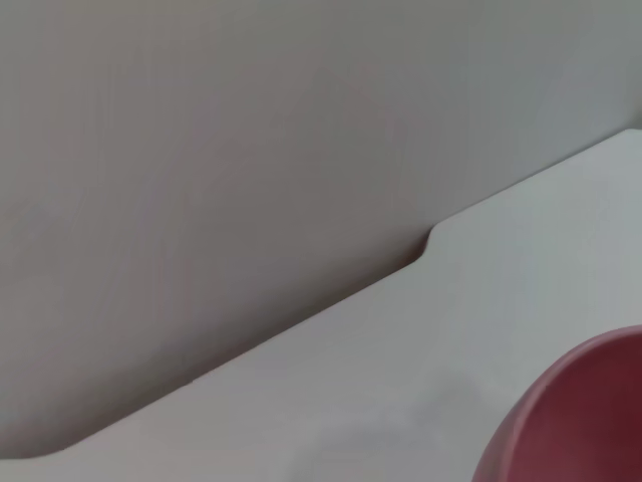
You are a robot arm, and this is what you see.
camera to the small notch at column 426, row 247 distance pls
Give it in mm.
Approximately 516 millimeters.

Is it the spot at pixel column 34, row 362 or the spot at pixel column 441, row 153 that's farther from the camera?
The spot at pixel column 441, row 153 sits farther back.

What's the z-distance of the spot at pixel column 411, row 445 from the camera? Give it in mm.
Roughly 373 millimeters from the viewpoint.

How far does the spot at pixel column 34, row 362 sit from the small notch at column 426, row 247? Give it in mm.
About 315 millimeters.

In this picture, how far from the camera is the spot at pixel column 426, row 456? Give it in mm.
It's about 369 millimeters away.

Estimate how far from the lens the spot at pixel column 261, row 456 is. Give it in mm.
Depth: 354 millimeters.

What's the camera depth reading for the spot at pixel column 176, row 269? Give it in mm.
Somewhere near 350 millimeters.

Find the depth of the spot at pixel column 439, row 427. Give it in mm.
Close to 386 millimeters.

